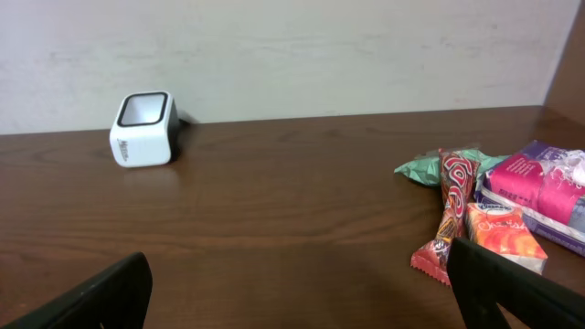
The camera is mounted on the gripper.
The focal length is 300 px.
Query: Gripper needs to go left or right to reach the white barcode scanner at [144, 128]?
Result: left
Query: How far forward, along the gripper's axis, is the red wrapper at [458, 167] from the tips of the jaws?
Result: around 23.8 centimetres
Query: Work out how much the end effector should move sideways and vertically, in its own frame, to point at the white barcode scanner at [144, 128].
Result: 21.6 centimetres to the left, 6.2 centimetres down
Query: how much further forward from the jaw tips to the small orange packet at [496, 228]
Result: around 16.9 centimetres
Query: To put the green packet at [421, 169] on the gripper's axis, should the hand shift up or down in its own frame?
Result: down
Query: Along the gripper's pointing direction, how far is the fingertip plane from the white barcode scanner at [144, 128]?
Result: around 34.3 centimetres
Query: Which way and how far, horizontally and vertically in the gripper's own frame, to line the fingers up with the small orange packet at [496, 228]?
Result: 20.4 centimetres to the right, 10.8 centimetres down
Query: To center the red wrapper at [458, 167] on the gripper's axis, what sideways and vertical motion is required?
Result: 19.3 centimetres to the right, 7.5 centimetres down
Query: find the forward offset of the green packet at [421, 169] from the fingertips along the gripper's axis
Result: around 27.9 centimetres
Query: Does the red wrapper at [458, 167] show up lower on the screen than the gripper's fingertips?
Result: no
